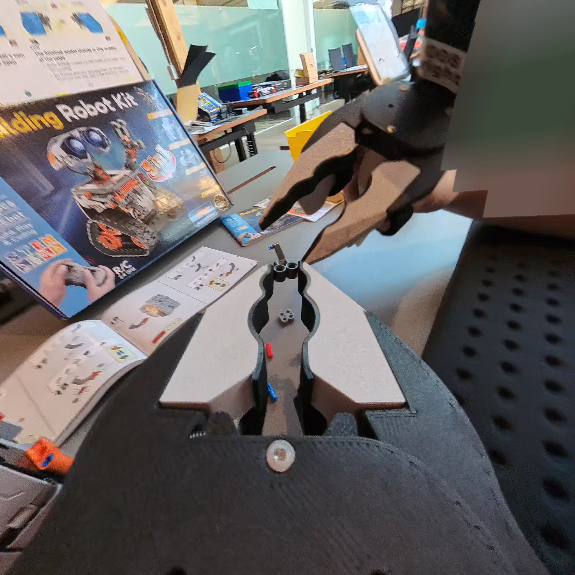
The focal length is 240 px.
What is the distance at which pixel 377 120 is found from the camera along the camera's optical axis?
17.8 centimetres

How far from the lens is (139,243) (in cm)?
35.6

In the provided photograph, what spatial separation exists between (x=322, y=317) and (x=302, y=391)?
13.6 centimetres

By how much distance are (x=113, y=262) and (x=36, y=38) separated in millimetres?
338

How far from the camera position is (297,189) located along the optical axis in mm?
179

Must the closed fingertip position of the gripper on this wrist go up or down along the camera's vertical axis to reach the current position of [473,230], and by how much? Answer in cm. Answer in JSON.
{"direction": "up", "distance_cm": 5.7}

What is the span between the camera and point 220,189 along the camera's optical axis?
1.490ft

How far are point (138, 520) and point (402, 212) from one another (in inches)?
7.27

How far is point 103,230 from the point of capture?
1.071ft

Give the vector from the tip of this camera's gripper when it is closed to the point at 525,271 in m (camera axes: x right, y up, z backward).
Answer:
(0.231, 0.001, -0.081)

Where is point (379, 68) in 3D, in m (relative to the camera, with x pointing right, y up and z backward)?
(0.395, 0.939, -1.036)

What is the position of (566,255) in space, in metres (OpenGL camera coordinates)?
(0.280, 0.033, -0.242)

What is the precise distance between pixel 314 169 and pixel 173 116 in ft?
1.201

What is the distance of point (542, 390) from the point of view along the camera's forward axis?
0.516ft

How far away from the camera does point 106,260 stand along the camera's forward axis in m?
0.327

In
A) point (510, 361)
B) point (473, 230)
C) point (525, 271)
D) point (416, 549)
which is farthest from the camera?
point (473, 230)

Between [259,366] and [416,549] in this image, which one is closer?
[416,549]

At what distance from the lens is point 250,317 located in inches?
3.65

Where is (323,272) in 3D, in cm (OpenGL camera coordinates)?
(4.8, 2.0, -31.7)

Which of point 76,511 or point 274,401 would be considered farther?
point 274,401

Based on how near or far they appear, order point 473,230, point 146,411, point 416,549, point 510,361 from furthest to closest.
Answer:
point 473,230, point 510,361, point 146,411, point 416,549

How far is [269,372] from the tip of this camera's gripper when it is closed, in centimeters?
11.8

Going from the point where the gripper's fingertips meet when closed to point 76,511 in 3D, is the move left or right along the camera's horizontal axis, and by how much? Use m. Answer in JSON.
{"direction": "left", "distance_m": 0.040}

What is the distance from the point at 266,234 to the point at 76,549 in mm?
395

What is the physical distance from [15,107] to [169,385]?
0.419 metres

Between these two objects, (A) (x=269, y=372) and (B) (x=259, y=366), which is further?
(A) (x=269, y=372)

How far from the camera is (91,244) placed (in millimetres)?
317
